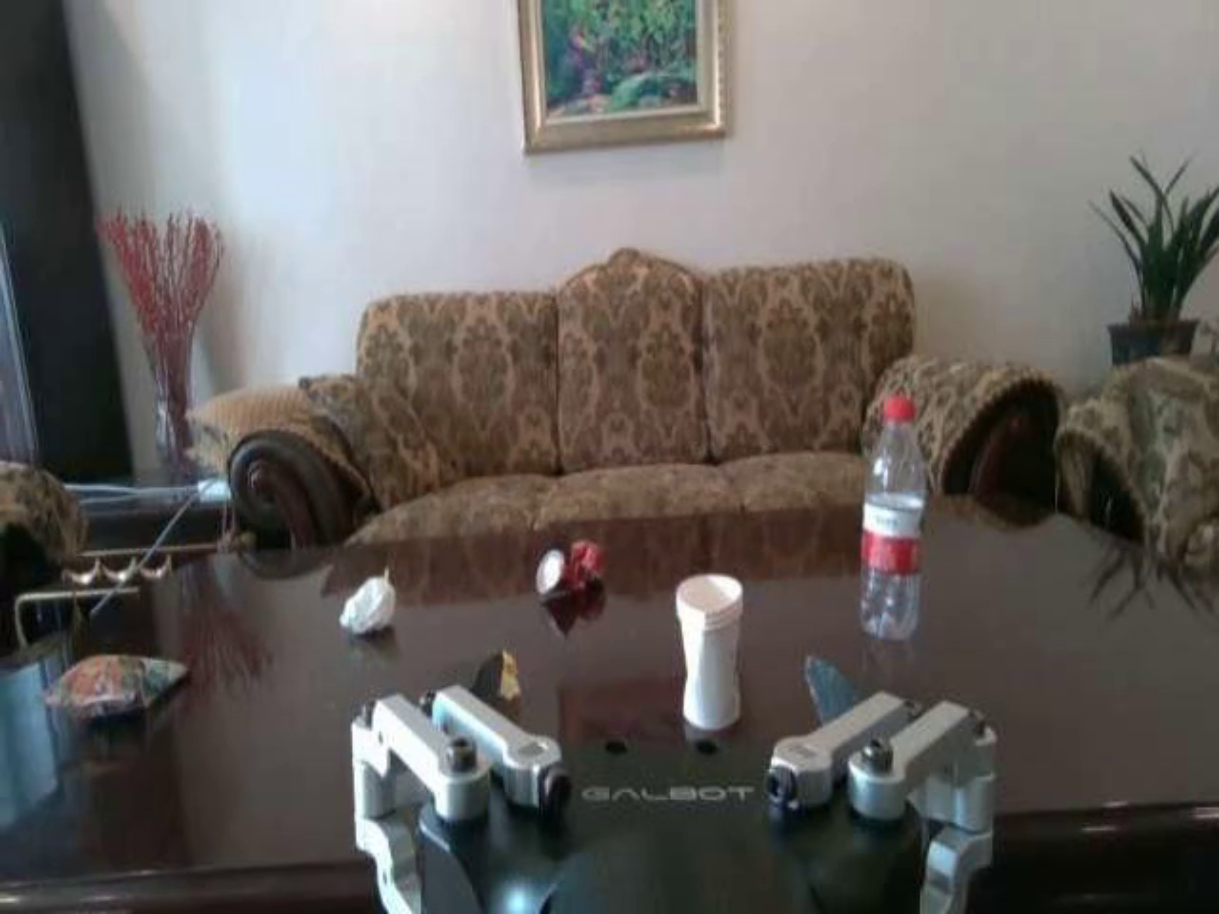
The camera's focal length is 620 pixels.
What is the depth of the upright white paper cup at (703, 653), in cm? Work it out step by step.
True size ≈ 4.9 cm
Opposite edges: (682, 653), (738, 653)
Apparent size = 738 - 682 = 56 px
Distance from the camera = focal length · true size / apparent size = 620 · 4.9 / 56 = 54.2 cm
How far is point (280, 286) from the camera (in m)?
2.53
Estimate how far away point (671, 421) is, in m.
2.19
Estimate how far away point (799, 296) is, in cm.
216.8
